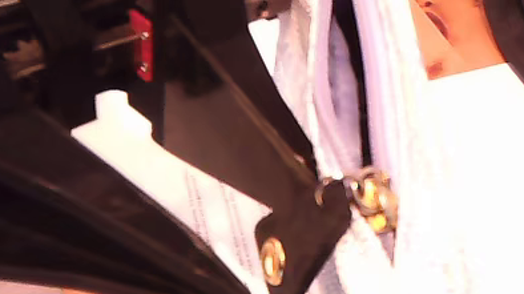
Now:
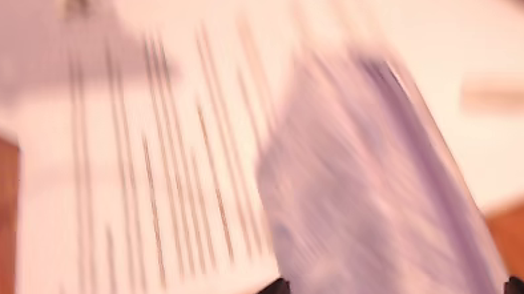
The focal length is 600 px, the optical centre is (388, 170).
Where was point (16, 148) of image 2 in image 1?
hidden
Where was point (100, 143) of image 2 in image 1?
[217, 215]
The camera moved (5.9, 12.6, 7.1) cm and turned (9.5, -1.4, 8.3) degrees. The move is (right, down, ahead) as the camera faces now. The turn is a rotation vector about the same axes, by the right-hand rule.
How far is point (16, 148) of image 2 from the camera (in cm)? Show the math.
Same point in image 1: hidden, so can't triangulate
Depth by eye ~ 32.5 cm
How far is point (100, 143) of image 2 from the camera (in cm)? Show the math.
Same point in image 1: (217, 215)
Lens distortion: small
Without the rotation = (217, 215) rotated by (-9.5, 1.4, -8.3) degrees = (244, 340)
Parallax in y = 340 - 143 = 197 px
Pixels from centre = 340 - 170 = 170 px
Depth = (focal length * move down - pixels from centre * move ahead) / parallax = (600 * 12.6 - 170 * 7.1) / 197 = (7560 - 1207) / 197 = 6353 / 197 = 32.2 cm
